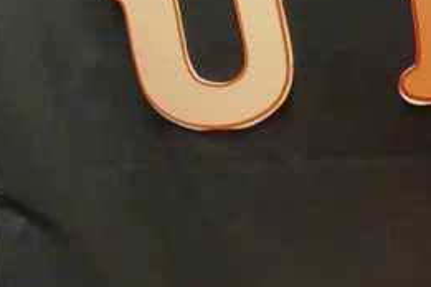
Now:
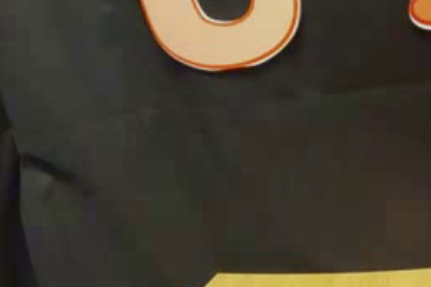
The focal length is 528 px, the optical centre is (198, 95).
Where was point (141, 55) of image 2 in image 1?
[128, 108]
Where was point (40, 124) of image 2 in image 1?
[19, 166]
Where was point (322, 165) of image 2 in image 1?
[300, 227]
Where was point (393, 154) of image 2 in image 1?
[371, 220]
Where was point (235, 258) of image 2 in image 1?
out of view
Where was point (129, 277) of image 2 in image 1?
out of view
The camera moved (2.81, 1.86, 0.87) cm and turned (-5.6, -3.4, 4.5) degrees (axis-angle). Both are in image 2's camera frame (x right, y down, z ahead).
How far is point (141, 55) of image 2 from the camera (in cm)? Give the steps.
Match in image 1: (128, 108)
Lens distortion: too large to triangulate
Depth ≈ 84.7 cm
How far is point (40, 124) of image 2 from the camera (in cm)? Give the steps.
Match in image 1: (19, 166)
Lens distortion: too large to triangulate
Depth ≈ 95.5 cm
